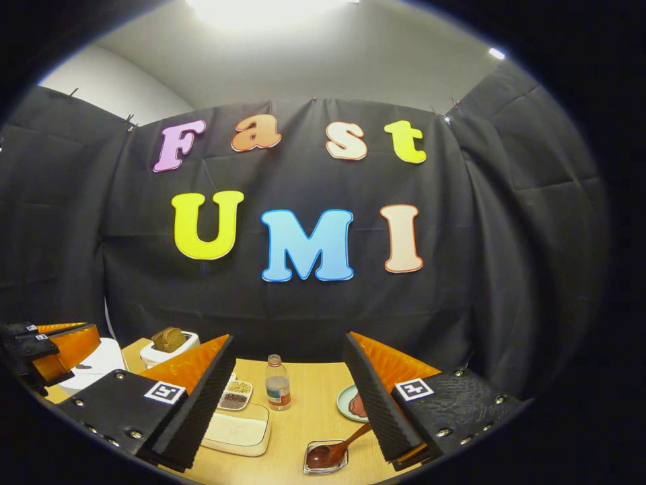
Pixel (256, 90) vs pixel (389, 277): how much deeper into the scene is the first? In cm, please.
81.3
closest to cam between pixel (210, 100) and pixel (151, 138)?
pixel (151, 138)
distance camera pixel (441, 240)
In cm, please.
84.0
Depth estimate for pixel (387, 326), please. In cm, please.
78.6
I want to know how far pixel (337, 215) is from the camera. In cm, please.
83.6
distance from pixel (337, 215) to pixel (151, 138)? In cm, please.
106.1
